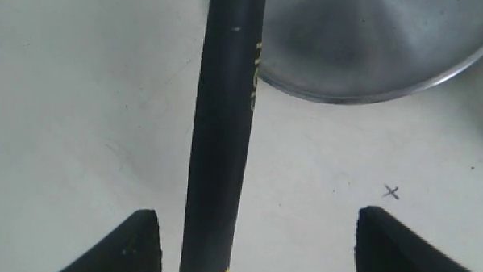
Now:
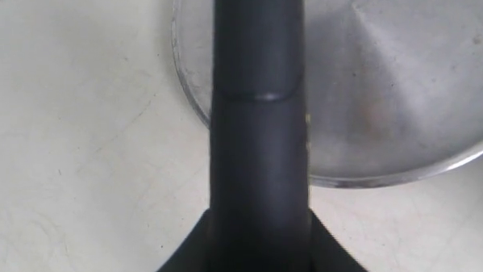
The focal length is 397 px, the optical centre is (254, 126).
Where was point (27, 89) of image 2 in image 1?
[97, 43]
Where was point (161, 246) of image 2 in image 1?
hidden
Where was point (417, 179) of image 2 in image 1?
[407, 94]
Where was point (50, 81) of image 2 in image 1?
[117, 36]
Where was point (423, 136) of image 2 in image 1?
[415, 64]
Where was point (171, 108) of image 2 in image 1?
hidden
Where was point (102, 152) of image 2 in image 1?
[160, 91]
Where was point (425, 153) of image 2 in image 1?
[415, 76]
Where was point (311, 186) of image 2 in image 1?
[327, 109]
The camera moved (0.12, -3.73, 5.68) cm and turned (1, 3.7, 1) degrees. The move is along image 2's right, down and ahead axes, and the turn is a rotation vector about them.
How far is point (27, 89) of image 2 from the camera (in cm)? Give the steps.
In image 1: (97, 43)
Lens distortion: small
Corrected for the turn = (97, 43) rotated by (-1, -3.7, -1) degrees = (66, 51)
Disparity in x = 66 - 27 = 39 px
Pixels from centre = 66 - 254 = -188 px
Depth = (focal length × move right - pixels from centre × move ahead) / disparity = (397 × 0.12 - (-188) × 5.68) / 39 = (47.64 - (-1067.84)) / 39 = 1115.48 / 39 = 28.6 cm
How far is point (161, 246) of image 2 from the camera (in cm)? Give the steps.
In image 1: hidden, so can't triangulate
Estimated depth ≈ 21.8 cm
